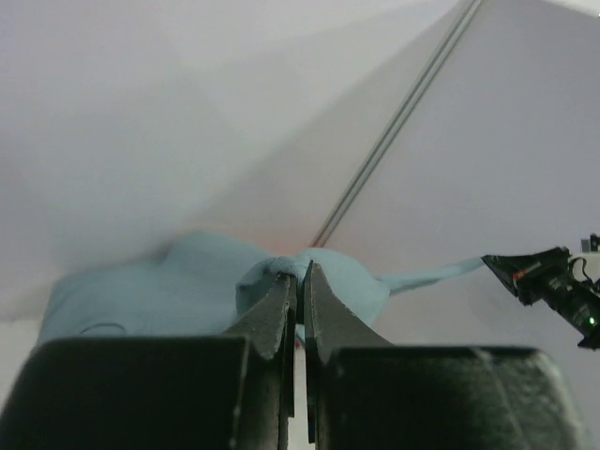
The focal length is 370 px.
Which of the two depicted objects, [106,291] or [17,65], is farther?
[106,291]

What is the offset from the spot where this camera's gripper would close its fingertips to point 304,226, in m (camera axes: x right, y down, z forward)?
(-0.001, -0.020, 0.856)

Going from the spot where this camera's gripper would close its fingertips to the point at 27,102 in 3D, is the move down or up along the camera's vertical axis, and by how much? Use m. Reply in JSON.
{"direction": "up", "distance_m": 0.173}

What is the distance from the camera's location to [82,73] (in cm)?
46.9

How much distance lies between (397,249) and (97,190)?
686 mm

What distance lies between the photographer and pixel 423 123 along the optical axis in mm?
908

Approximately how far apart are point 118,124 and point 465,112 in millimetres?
722

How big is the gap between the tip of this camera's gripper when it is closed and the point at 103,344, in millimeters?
117

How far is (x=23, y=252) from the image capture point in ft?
1.882

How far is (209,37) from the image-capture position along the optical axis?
53.6cm

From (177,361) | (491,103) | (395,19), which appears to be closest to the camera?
(177,361)

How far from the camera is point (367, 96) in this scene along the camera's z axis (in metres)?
0.825

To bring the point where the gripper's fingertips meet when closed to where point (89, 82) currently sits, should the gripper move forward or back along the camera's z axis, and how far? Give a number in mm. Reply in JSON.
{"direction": "forward", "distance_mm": 331}

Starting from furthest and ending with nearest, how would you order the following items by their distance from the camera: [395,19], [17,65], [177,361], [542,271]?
[395,19] > [542,271] > [17,65] > [177,361]

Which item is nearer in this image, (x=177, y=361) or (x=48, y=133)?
(x=177, y=361)

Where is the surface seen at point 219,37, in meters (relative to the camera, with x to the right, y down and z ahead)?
(-0.127, -0.283, 0.544)

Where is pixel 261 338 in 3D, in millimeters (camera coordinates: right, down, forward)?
(-9, 23, 76)

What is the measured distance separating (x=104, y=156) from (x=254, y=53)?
285 millimetres

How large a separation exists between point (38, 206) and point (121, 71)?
23.9 cm

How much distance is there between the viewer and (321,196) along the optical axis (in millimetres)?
962

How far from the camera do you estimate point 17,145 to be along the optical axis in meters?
0.476

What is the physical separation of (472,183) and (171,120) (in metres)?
0.645

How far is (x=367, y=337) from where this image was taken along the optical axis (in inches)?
3.09

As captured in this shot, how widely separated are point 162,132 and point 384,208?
59.4 cm

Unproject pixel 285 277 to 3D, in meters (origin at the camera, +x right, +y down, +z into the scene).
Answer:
(-0.007, 0.017, 0.126)

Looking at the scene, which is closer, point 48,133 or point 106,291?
point 48,133

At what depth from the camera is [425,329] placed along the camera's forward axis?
2.930 feet
